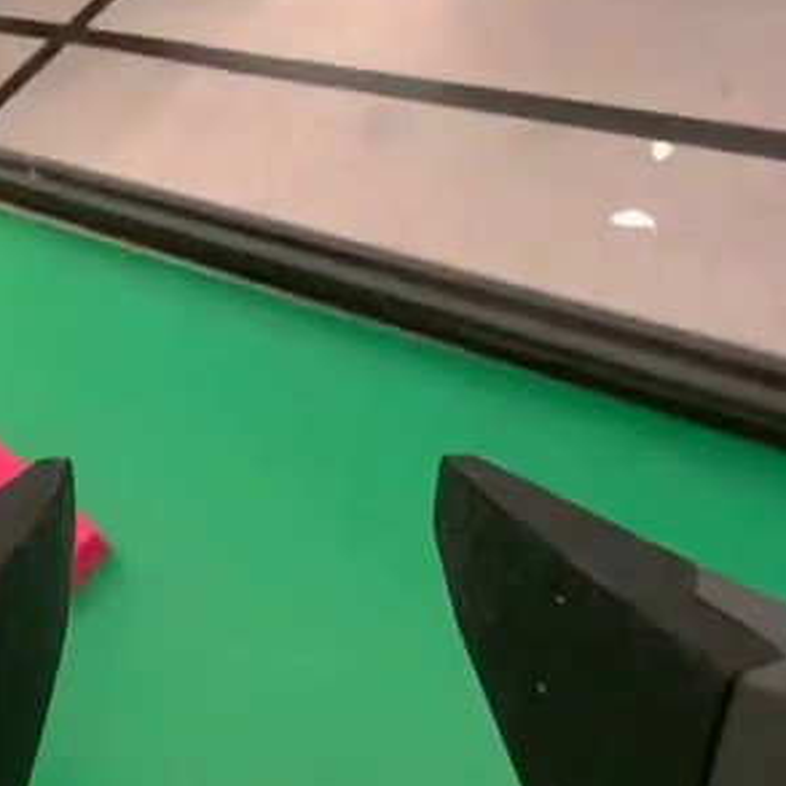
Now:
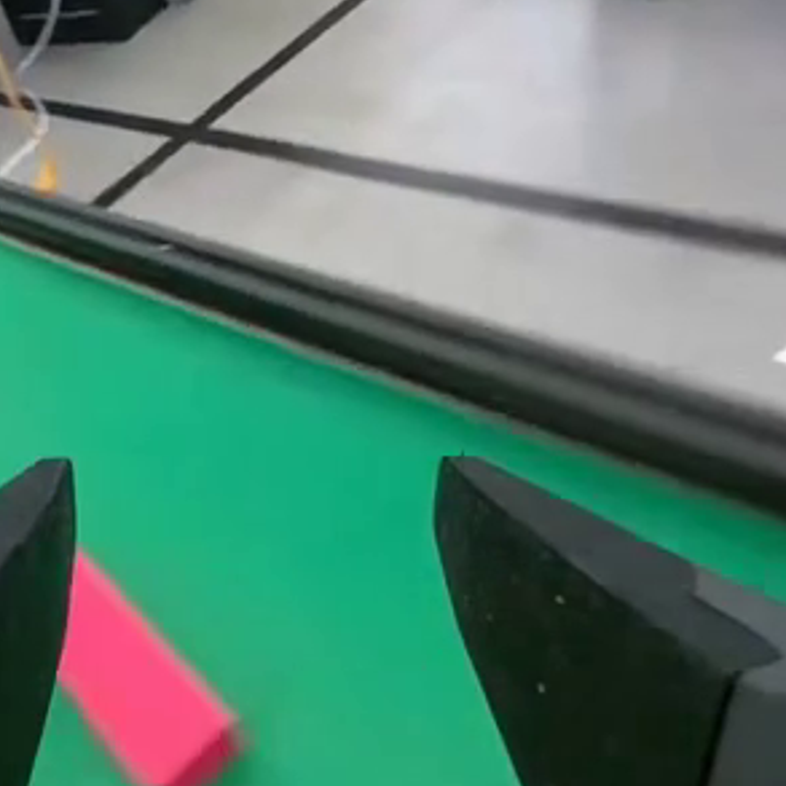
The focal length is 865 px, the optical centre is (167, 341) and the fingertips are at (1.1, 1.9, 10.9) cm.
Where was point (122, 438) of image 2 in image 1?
[25, 353]
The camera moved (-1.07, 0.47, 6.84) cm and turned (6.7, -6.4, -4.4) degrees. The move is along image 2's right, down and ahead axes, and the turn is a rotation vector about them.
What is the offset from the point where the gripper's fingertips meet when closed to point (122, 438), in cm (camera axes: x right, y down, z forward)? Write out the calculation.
Match in image 1: (25, 353)
Lens distortion: small
Without the rotation = (25, 353) rotated by (-6.7, 6.4, 4.4) degrees = (118, 447)
Parallax in y = 447 - 438 = 9 px, too small to triangulate
Depth by eye ≈ 31.2 cm
Right of the camera = (x - centre x) × depth / focal length = (122 - 167) × 31.2 / 865 = -1.6 cm
Down from the camera = (y - centre y) × depth / focal length = (438 - 341) × 31.2 / 865 = 3.5 cm
From the fingertips = (right, down, depth) - fingertips = (-1.6, 3.5, 31.2) - (1.1, 1.9, 10.9) = (-2.7, 1.6, 20.3) cm
Between the fingers? no
